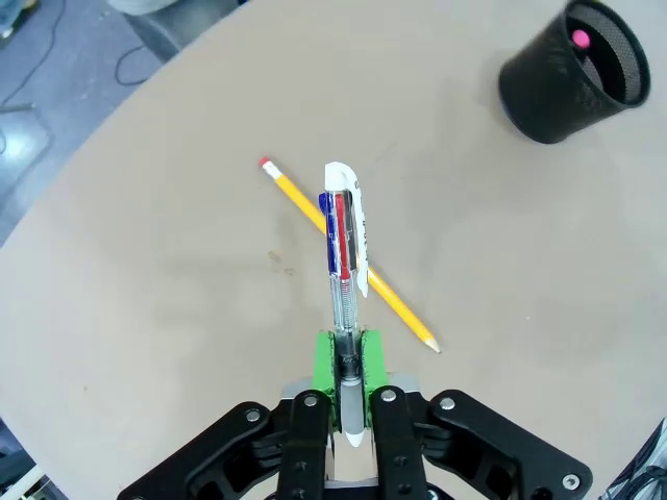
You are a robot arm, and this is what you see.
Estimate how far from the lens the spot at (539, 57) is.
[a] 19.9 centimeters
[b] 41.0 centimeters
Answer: [a]
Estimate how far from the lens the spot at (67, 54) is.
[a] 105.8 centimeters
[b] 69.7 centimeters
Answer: [a]
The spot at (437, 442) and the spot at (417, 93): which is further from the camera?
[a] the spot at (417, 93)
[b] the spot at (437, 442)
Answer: [a]
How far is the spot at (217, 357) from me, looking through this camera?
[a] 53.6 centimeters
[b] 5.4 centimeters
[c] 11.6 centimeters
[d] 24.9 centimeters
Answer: [d]
